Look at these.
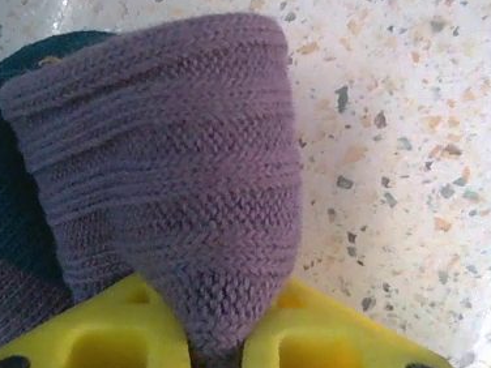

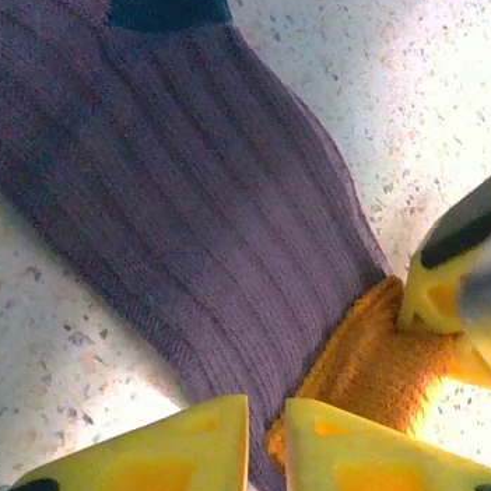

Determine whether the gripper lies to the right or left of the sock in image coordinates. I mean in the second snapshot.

Right.

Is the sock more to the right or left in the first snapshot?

Left.

